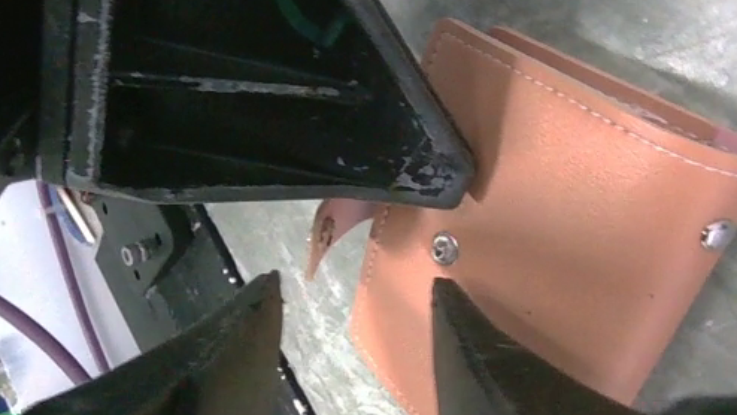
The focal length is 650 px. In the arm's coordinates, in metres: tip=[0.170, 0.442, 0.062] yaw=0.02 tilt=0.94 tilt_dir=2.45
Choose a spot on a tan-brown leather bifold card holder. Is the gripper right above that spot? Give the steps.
Tan-brown leather bifold card holder: at (579, 241)
Spot straight below the gripper: (431, 258)
Offset right in the picture ~ 0.039 m
Offset up in the picture ~ 0.015 m
Picture right, in the arm's axes = (cos(yaw), sin(yaw)) = (cos(0.02), sin(0.02)) = (1.000, 0.020)
Picture up, in the arm's axes = (-sin(yaw), cos(yaw)) = (-0.020, 1.000)
Move = offset right * picture right + offset up * picture up = 0.039 * (1.000, 0.020) + 0.015 * (-0.020, 1.000) = (0.039, 0.016) m
Target = tip + move = (0.170, 0.442) + (0.039, 0.016) = (0.209, 0.458) m
Length of the move = sqrt(0.039**2 + 0.016**2) = 0.042 m
Lined up (within 0.02 m)? 0.042 >= 0.02, so no
